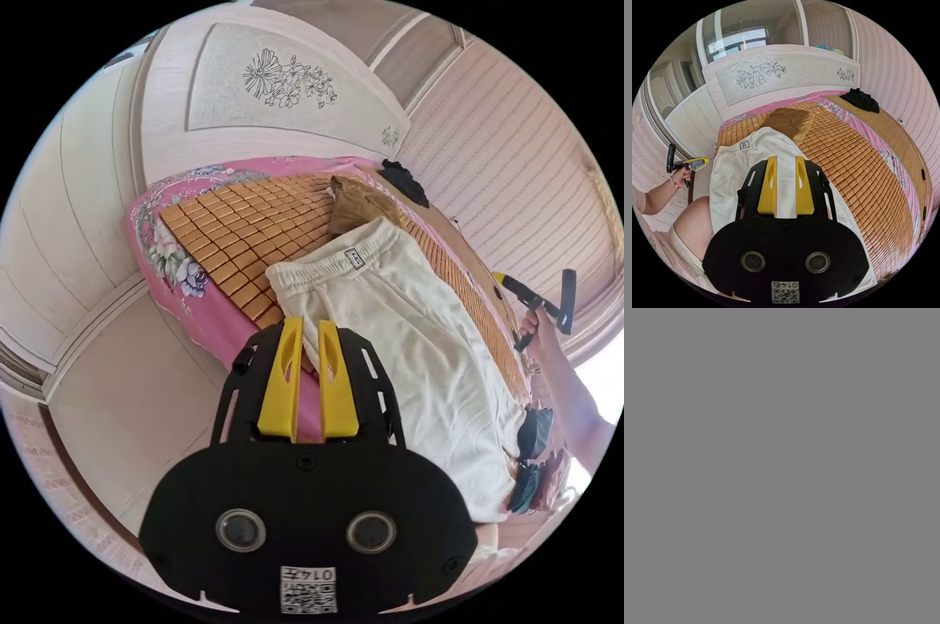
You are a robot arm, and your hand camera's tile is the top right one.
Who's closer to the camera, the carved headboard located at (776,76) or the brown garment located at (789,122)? Should be the brown garment.
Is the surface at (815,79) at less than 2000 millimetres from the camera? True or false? true
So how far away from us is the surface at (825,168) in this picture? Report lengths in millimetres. Its depth is about 339 millimetres.
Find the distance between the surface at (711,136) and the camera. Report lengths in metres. 0.875 metres or so.
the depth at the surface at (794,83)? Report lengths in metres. Estimated at 0.674 metres.
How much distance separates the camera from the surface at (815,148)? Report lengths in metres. It's roughly 0.402 metres from the lens.
